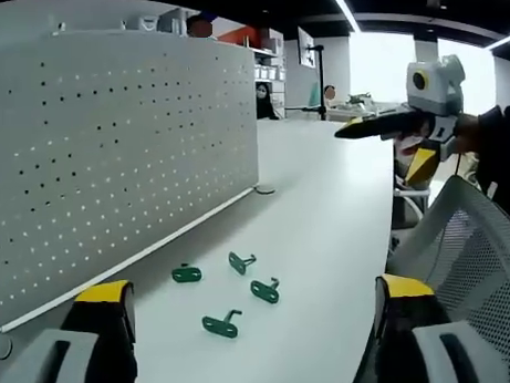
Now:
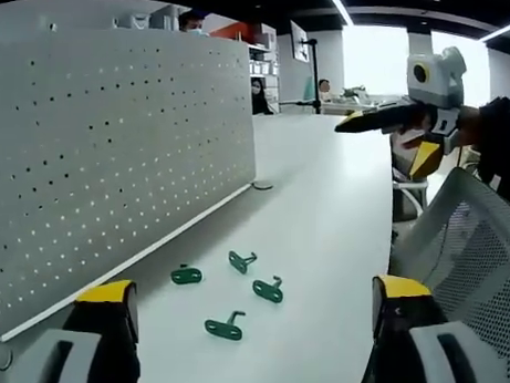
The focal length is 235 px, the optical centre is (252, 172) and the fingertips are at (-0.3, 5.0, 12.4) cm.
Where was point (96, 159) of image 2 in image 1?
[103, 159]
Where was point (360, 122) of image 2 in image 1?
[360, 128]
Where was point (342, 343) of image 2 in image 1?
[336, 345]
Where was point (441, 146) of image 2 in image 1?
[438, 153]
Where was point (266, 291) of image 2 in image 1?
[263, 292]
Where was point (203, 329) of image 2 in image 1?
[200, 326]
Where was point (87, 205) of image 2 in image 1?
[93, 203]
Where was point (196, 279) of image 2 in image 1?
[196, 278]
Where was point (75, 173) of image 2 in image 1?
[82, 171]
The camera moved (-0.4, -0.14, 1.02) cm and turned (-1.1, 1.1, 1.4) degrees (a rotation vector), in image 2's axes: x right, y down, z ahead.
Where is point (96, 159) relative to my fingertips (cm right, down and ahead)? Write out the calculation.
Same point in image 1: (103, 159)
Lens distortion: too large to triangulate
Depth ≈ 27.3 cm
Right of the camera ≈ -21.5 cm
Down from the camera ≈ -1.8 cm
From the fingertips = (right, down, depth) - fingertips = (-21.5, -1.8, 27.3) - (-0.3, 5.0, 12.4) = (-21.2, -6.8, 14.9) cm
If I closed now, would that point be between the fingertips? no
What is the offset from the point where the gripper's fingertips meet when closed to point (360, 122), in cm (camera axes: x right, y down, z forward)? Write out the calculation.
Same point in image 1: (360, 128)
Lens distortion: too large to triangulate
Depth ≈ 30.2 cm
Right of the camera ≈ 15.2 cm
Down from the camera ≈ -7.1 cm
From the fingertips = (right, down, depth) - fingertips = (15.2, -7.1, 30.2) - (-0.3, 5.0, 12.4) = (15.5, -12.1, 17.8) cm
If I closed now, would that point be between the fingertips? no
